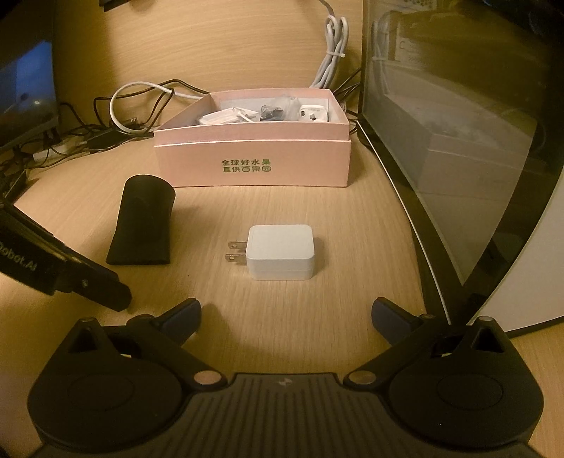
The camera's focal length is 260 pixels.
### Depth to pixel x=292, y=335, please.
14.3cm.

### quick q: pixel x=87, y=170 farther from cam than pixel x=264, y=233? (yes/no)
Yes.

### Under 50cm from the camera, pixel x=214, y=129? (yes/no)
Yes.

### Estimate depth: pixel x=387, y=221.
21.4cm.

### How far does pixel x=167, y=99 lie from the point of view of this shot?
42.4cm.

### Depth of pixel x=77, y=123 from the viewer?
44.6cm.

